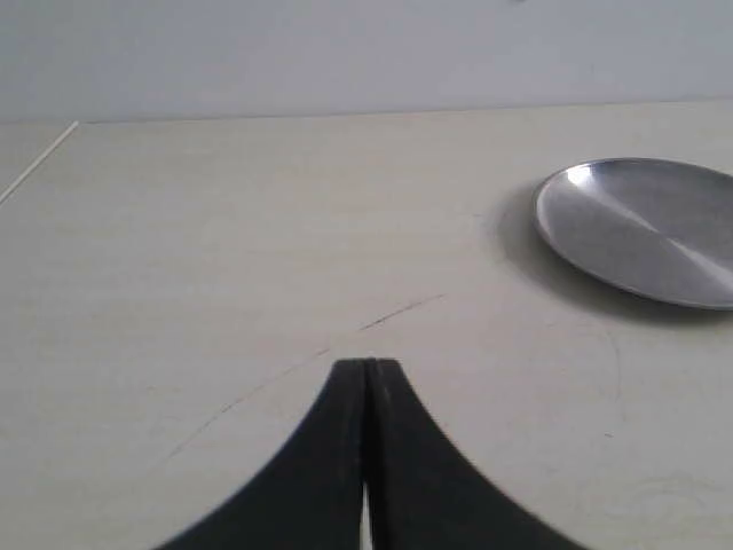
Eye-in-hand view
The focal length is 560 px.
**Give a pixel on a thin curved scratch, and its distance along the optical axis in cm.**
x=395, y=312, 38.6 centimetres

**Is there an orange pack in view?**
no

